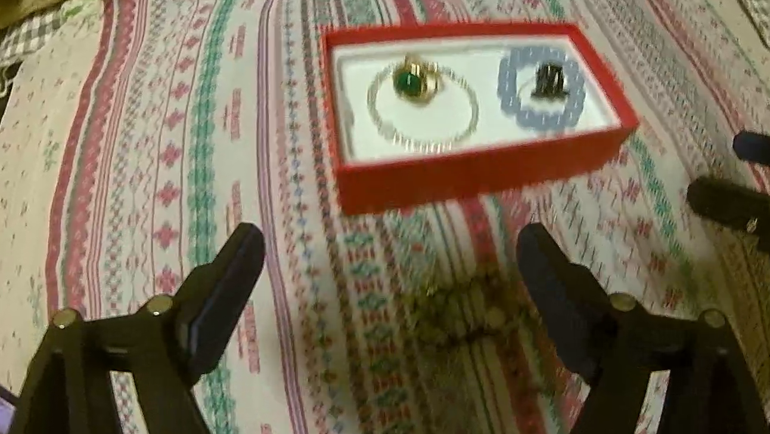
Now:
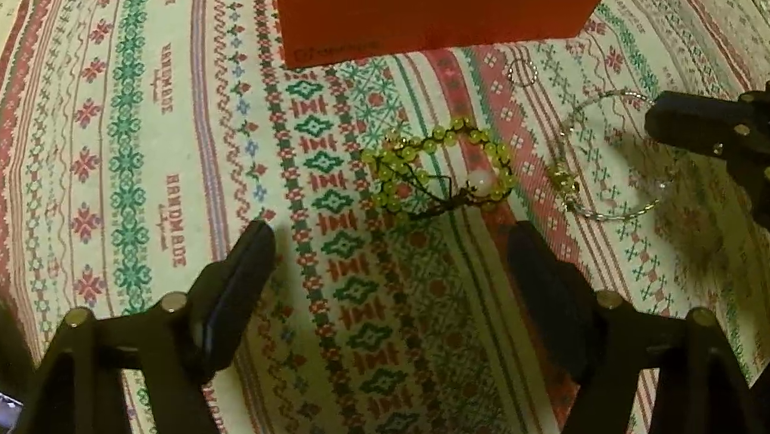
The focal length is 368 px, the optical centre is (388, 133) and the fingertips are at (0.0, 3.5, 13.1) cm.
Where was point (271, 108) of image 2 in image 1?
[331, 255]
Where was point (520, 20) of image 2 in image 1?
[547, 169]
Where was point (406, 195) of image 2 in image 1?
[434, 331]
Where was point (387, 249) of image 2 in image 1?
[417, 368]
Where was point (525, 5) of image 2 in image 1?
[552, 163]
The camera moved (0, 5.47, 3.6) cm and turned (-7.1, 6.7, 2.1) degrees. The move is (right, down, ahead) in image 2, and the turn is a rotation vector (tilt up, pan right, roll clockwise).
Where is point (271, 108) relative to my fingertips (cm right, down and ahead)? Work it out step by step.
Same point in image 1: (331, 255)
Lens distortion: too large to triangulate
Depth ≈ 15.5 cm
Right of the camera ≈ -5.1 cm
Down from the camera ≈ -1.1 cm
From the fingertips = (right, down, depth) − fingertips = (-5.1, -1.1, 15.5) − (0.0, 3.5, 13.1) = (-5.1, -4.6, 2.4) cm
If I closed now, would that point be between the fingertips? no
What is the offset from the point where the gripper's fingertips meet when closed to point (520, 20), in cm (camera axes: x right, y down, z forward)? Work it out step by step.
Same point in image 1: (547, 169)
Lens distortion: too large to triangulate
Depth ≈ 18.1 cm
Right of the camera ≈ 7.1 cm
Down from the camera ≈ -6.0 cm
From the fingertips = (right, down, depth) − fingertips = (7.1, -6.0, 18.1) − (0.0, 3.5, 13.1) = (7.1, -9.5, 5.0) cm
If I closed now, would that point be between the fingertips? no
